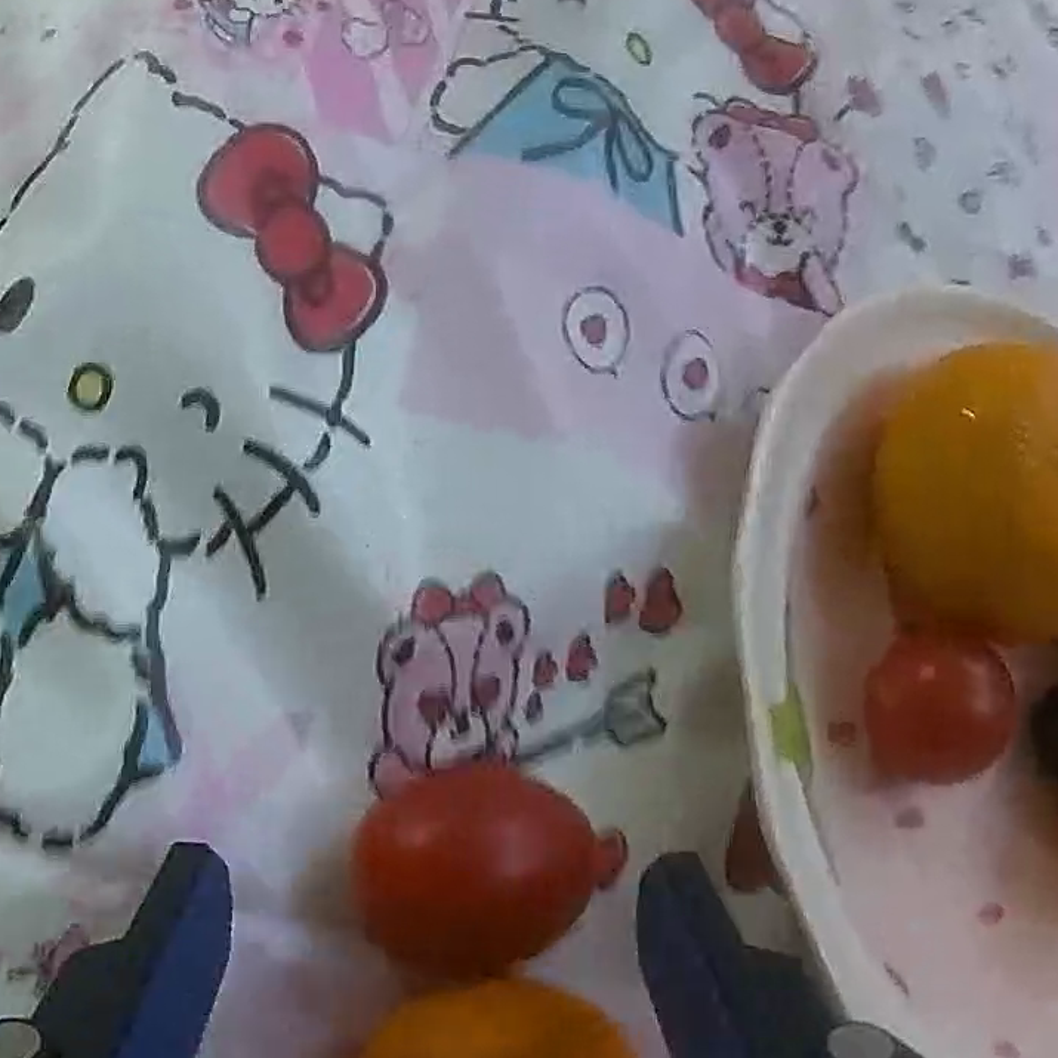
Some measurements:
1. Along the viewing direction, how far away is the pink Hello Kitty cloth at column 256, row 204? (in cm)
approximately 14.5 centimeters
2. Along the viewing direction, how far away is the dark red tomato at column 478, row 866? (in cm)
approximately 12.4 centimeters
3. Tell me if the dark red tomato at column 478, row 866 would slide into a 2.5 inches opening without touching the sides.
yes
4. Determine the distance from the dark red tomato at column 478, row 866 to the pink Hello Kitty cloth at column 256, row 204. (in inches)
approximately 4.6 inches
